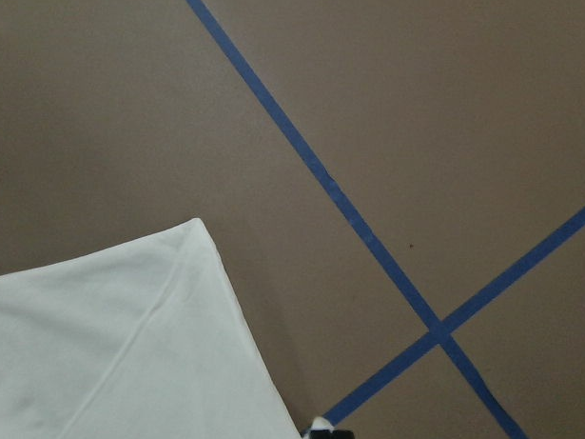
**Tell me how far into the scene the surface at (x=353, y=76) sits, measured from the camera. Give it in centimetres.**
33.7 centimetres.

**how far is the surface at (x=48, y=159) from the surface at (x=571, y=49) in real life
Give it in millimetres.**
408 millimetres.

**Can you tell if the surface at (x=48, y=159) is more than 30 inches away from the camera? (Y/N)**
N.

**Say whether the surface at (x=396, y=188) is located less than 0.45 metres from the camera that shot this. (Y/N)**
Y.

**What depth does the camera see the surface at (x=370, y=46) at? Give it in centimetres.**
34.2 centimetres.

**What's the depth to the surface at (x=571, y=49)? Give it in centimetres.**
34.4 centimetres.

